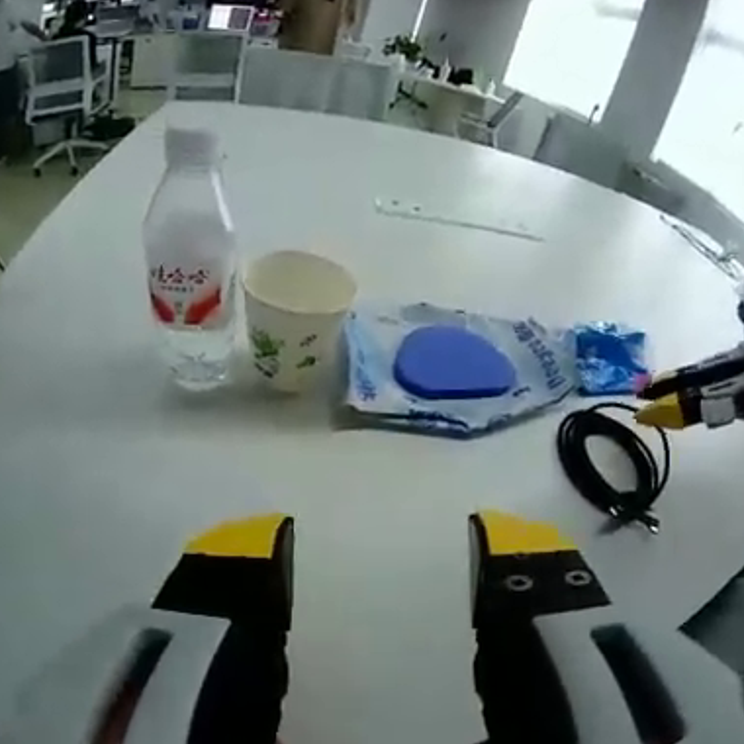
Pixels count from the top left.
A grasp on the paper cup located at (298, 292) requires a jaw opening of about 0.060 m.
From where the picture was taken, the paper cup located at (298, 292) is about 0.269 m away.
Along its longest axis, the paper cup located at (298, 292) measures 0.093 m.
The estimated distance from the paper cup located at (298, 292) to the blue disc located at (441, 361) is 0.134 m.
